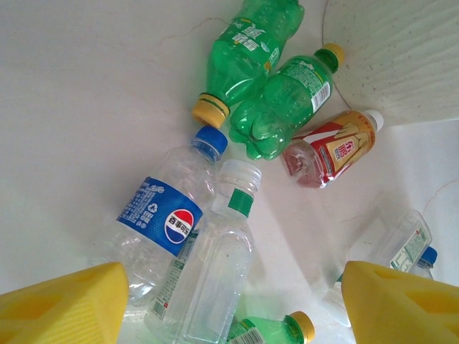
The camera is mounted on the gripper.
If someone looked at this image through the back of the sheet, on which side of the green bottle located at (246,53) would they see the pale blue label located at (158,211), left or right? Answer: right
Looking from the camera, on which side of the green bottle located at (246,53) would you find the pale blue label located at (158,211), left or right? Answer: left
